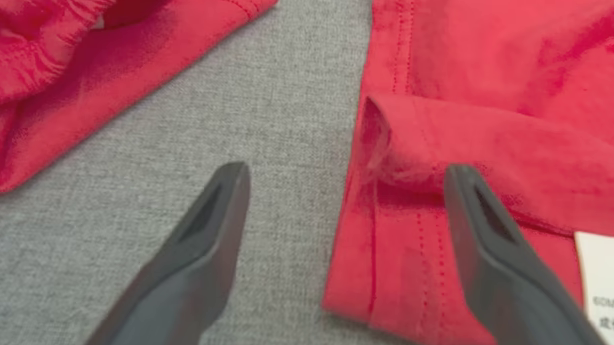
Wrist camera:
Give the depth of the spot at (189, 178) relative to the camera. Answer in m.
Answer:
About 0.15 metres.
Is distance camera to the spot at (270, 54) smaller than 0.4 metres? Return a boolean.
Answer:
True
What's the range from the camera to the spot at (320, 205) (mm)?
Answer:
About 147 millimetres.
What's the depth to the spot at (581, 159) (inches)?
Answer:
About 5 inches.
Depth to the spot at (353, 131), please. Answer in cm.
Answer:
About 16 centimetres.
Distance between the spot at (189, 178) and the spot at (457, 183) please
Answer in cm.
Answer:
About 8 centimetres.
